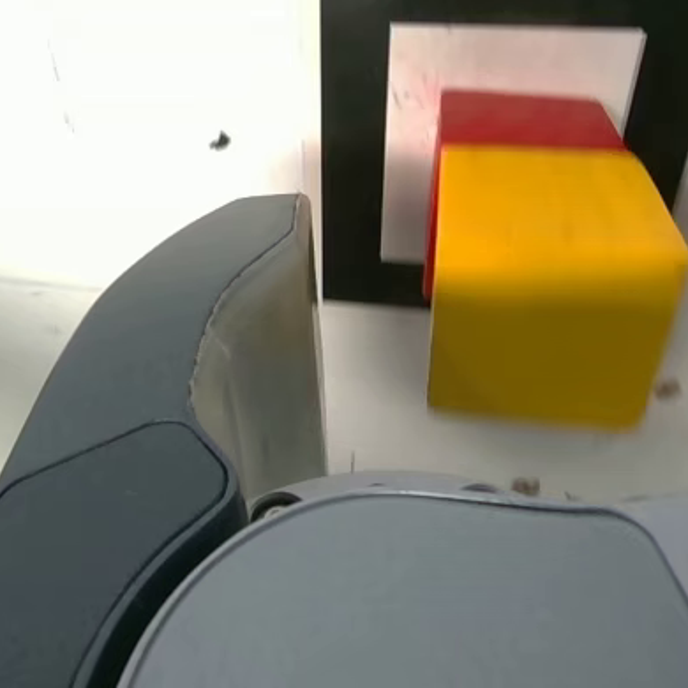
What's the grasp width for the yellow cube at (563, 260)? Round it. Probably around 4 cm.
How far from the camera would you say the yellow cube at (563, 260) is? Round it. 11 cm or so.
